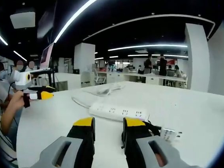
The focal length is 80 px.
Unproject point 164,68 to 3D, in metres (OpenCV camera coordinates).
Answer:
(2.138, -0.627, 2.875)

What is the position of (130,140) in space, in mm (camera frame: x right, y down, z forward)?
(18, 53, 64)

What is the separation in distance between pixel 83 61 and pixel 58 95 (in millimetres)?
4173

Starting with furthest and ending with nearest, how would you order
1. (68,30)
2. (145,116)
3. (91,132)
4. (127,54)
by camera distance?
1. (127,54)
2. (68,30)
3. (145,116)
4. (91,132)

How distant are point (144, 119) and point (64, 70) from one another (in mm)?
5513

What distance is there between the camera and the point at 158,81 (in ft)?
6.876

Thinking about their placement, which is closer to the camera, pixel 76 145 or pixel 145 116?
pixel 76 145

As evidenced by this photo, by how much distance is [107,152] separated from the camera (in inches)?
5.40

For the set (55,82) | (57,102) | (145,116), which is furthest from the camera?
(55,82)

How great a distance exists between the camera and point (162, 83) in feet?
7.472

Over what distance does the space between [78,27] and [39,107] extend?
370.0 centimetres

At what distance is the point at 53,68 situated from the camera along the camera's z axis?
1347mm

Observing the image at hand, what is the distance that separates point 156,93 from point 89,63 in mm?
4421

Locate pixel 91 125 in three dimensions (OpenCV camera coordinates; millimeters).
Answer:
(-24, 49, 87)

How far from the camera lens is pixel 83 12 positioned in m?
1.873

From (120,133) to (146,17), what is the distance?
2.995 metres

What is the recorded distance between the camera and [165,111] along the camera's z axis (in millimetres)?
311

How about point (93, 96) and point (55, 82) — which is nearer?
point (93, 96)

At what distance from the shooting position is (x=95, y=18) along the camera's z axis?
2.281 metres

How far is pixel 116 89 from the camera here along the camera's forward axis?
67.3cm

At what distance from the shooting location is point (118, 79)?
2924mm

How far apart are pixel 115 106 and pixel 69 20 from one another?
121.53 inches

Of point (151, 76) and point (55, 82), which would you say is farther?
point (151, 76)
